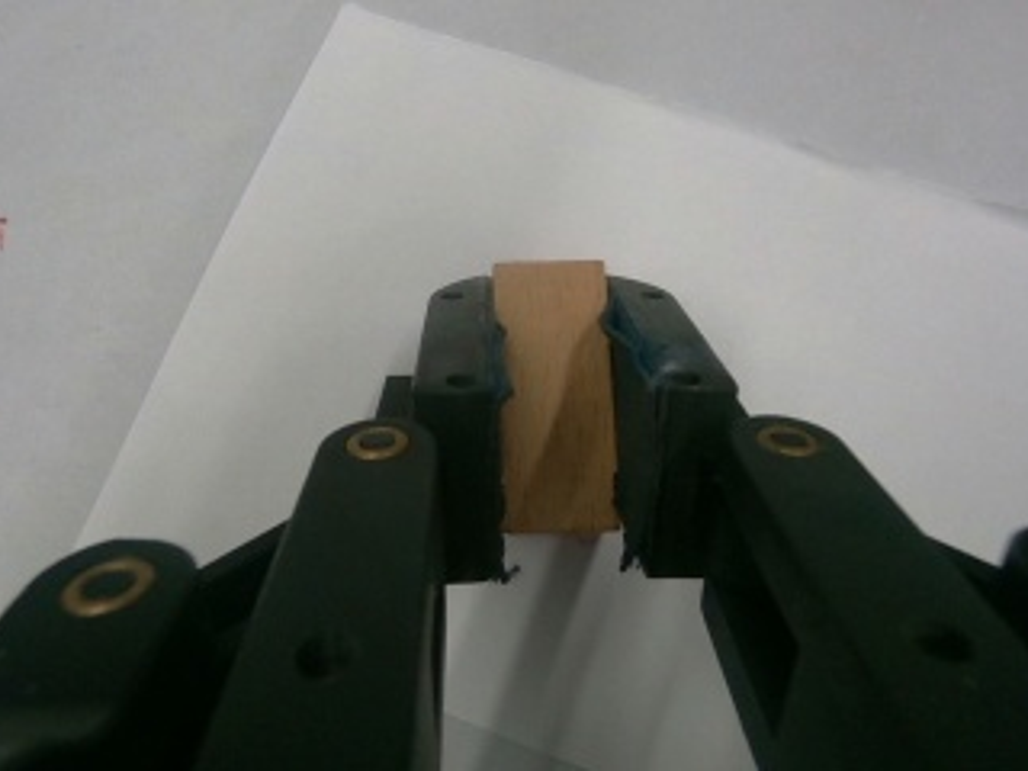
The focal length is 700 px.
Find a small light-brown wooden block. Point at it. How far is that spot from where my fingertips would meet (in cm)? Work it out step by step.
Where the fingertips would meet: pixel (542, 355), depth ~ 10.8 cm
Small light-brown wooden block: pixel (547, 293), depth ~ 9.8 cm
Forward = object depth - fingertip depth = 9.8 - 10.8 = -1.0 cm
Right of the fingertips ~ 0.0 cm
Down from the fingertips ~ -0.8 cm
Distance = sqrt(forward**2 + right**2 + down**2) = sqrt((-1.0)**2 + 0.0**2 + (-0.8)**2) = 1.3 cm
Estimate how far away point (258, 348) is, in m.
0.114
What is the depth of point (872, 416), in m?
0.111
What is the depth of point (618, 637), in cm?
10.4
